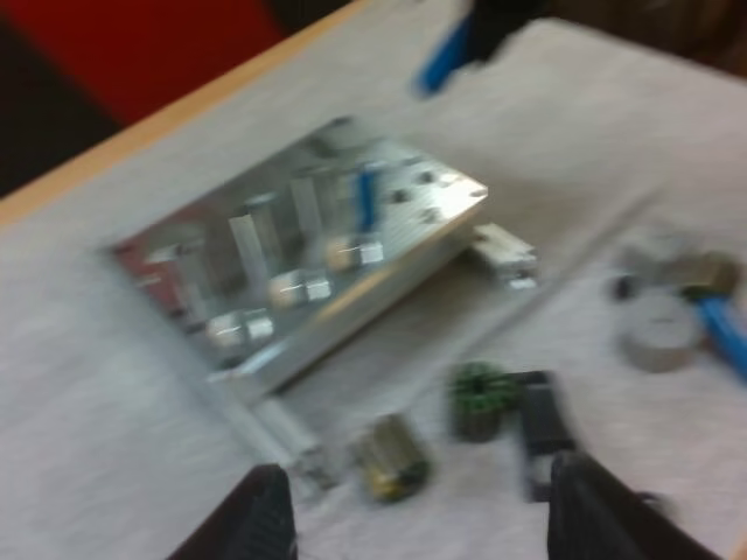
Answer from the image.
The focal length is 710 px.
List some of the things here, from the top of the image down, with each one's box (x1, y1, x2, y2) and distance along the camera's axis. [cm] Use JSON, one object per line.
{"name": "blue handle tool", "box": [417, 14, 472, 96], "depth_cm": 37.7}
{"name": "silver metal block", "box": [120, 118, 488, 392], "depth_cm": 52.9}
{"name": "silver metal rod", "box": [291, 172, 327, 270], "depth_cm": 56.9}
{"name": "silver metal rod", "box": [229, 215, 272, 308], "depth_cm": 52.0}
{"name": "silver metal rod", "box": [173, 246, 218, 323], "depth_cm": 49.5}
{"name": "grey metal cylinder", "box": [617, 290, 705, 372], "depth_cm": 46.8}
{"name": "blue handle tool", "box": [696, 296, 747, 382], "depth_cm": 46.7}
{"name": "green round part", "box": [449, 362, 519, 442], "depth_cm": 43.9}
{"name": "black plastic part", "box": [516, 371, 580, 503], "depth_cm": 44.1}

